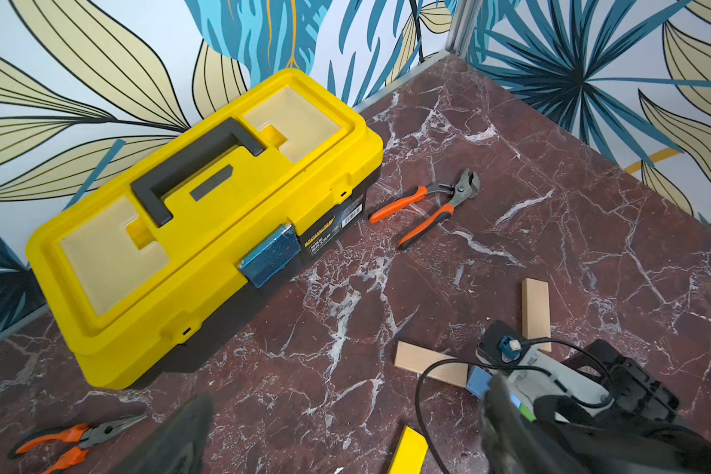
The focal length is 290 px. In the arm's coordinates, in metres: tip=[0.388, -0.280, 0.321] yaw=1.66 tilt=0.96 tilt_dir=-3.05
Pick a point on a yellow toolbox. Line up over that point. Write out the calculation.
Yellow toolbox: at (159, 263)
Going straight down, the gripper lands at: (344, 405)
Error right in the picture ~ -0.164 m
Error up in the picture ~ 0.105 m
Picture right, in the arm's axes = (cos(yaw), sin(yaw)) = (cos(1.66), sin(1.66)) = (-0.089, 0.996)
Picture up, in the arm's axes = (-sin(yaw), cos(yaw)) = (-0.996, -0.089)
Move = error right * picture right + error up * picture up = -0.164 * (-0.089, 0.996) + 0.105 * (-0.996, -0.089) = (-0.090, -0.173) m
Target = tip + move = (0.388, -0.280) + (-0.090, -0.173) = (0.298, -0.453) m
Distance to move = sqrt((-0.090)**2 + (-0.173)**2) = 0.195 m
Lined up already (within 0.02 m)? 0.195 >= 0.02, so no
